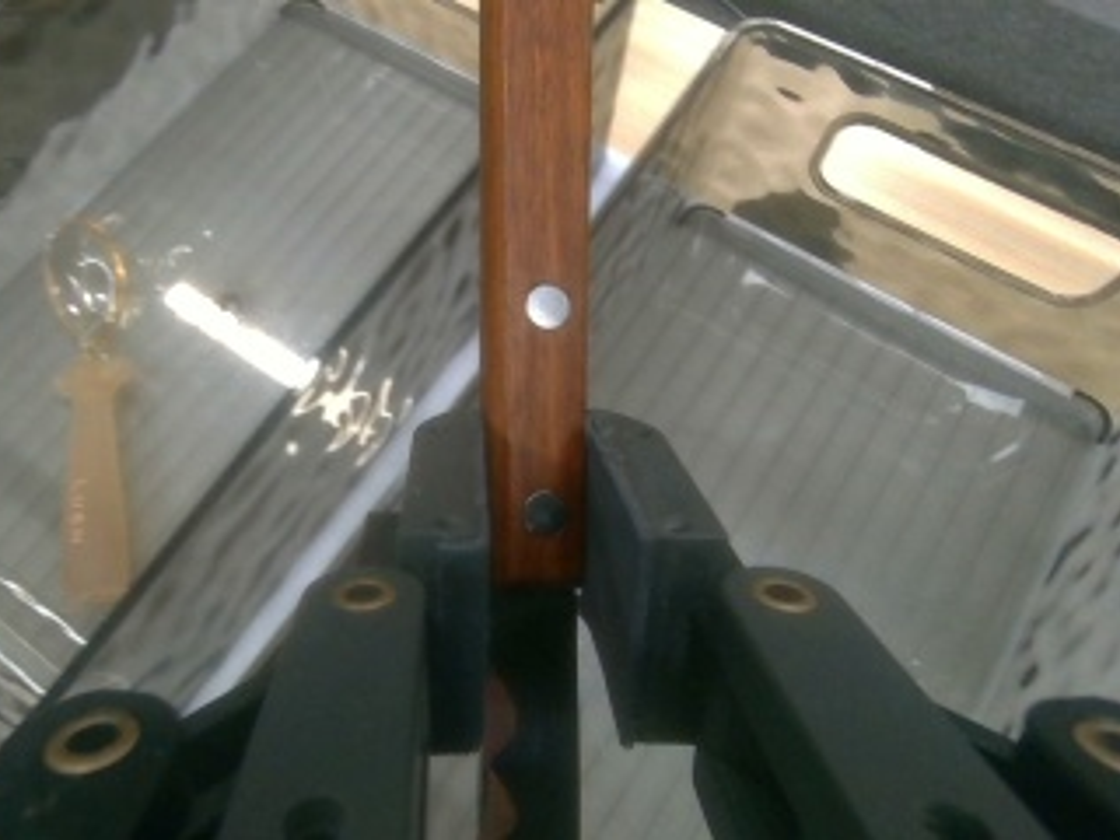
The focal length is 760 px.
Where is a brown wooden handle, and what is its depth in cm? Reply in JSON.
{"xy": [96, 526], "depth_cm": 23.5}
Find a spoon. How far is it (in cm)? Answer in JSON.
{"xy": [85, 267], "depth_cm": 26.8}
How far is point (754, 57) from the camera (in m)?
0.213
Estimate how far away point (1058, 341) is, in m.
0.228
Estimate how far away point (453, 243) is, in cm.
19.6
